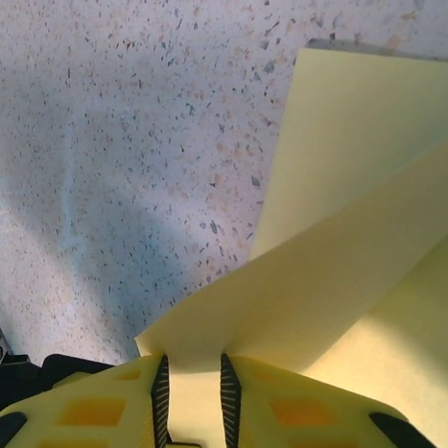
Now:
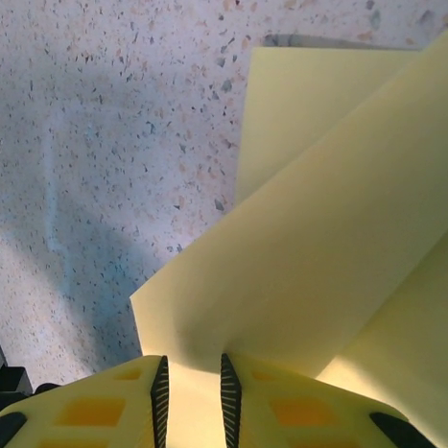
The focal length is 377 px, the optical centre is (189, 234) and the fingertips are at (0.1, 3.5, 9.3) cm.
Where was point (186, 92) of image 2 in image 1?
[228, 74]
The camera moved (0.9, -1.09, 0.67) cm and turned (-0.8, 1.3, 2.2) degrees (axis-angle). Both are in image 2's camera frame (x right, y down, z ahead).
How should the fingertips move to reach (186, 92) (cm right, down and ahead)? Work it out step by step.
Same point in image 1: (228, 74)
Lens distortion: small
With the camera's turn undone = (228, 74) rotated by (0.8, -1.3, -2.2) degrees = (213, 67)
Shift in x = 213 - 186 = 27 px
Pixels from centre = 213 - 189 = 24 px
Depth = (focal length · move right - pixels from centre · move ahead) / shift = (377 · 0.9 - 24 · 0.67) / 27 = (339.3 - 16.08) / 27 = 323.22 / 27 = 12.0 cm
Right of the camera = (x - centre x) · depth / focal length = (186 - 189) · 12.0 / 377 = -0.1 cm
Down from the camera = (y - centre y) · depth / focal length = (92 - 234) · 12.0 / 377 = -4.5 cm
From the fingertips = (right, down, depth) - fingertips = (-0.1, -4.5, 12.0) - (0.1, 3.5, 9.3) = (-0.2, -8.0, 2.7) cm
Would the fingertips close on that exact spot? no
